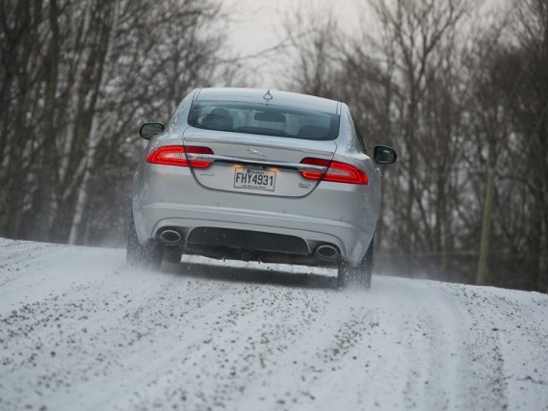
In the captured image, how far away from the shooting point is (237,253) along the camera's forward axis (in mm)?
15914

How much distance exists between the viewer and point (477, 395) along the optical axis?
1007cm

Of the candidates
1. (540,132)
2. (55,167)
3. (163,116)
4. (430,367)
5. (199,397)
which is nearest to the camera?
(199,397)

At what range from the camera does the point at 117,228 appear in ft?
238

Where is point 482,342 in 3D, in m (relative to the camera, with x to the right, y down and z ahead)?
(1.32, 0.86, 12.70)

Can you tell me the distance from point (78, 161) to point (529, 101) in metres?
30.4

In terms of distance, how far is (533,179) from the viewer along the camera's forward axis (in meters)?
76.8

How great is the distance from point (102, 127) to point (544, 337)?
129ft

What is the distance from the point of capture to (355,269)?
54.8 feet

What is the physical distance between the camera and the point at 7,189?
4312cm

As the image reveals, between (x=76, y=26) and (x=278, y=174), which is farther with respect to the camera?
(x=76, y=26)

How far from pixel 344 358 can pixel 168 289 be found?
380 cm

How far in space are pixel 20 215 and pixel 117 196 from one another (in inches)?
679

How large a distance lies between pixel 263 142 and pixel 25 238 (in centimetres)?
3510

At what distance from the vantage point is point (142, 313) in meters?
12.6

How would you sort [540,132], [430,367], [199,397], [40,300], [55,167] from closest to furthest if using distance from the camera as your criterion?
[199,397] → [430,367] → [40,300] → [55,167] → [540,132]

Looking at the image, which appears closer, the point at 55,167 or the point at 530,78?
the point at 55,167

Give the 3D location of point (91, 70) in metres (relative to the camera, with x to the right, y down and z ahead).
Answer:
(-4.39, -3.24, 48.27)

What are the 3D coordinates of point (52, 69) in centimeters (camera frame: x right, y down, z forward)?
(-513, -315, 4657)

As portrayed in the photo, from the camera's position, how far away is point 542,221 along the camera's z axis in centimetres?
7741

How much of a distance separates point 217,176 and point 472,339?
3175 mm

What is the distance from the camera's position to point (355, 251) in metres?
15.9

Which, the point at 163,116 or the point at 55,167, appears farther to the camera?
the point at 163,116
